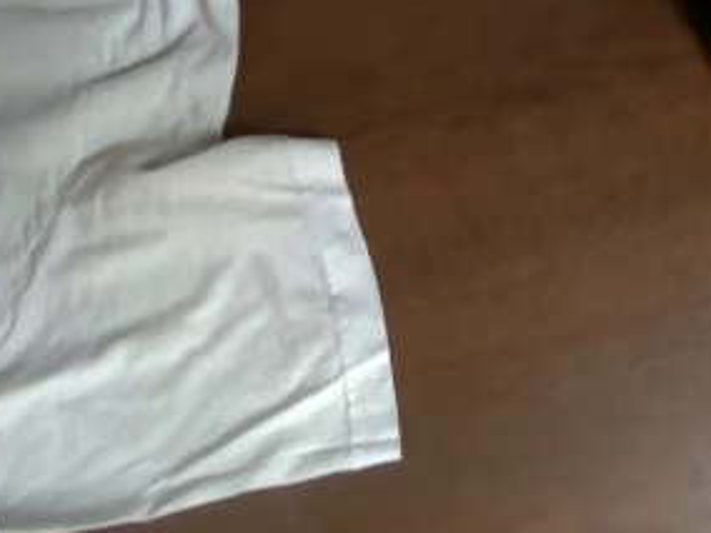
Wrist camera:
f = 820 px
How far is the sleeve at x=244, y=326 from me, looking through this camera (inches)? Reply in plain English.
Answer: From the lens, the sleeve at x=244, y=326 is about 14.3 in away.
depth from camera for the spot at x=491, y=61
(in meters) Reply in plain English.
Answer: The estimated depth of the spot at x=491, y=61 from the camera is 0.365 m.
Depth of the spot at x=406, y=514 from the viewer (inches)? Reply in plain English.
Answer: The distance from the camera to the spot at x=406, y=514 is 14.1 in.
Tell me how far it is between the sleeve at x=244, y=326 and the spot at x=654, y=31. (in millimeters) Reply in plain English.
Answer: The distance from the sleeve at x=244, y=326 to the spot at x=654, y=31 is 228 mm.
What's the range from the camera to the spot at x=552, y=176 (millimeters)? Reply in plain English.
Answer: The spot at x=552, y=176 lies at roughly 361 mm from the camera.
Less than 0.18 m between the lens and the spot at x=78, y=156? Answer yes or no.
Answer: No
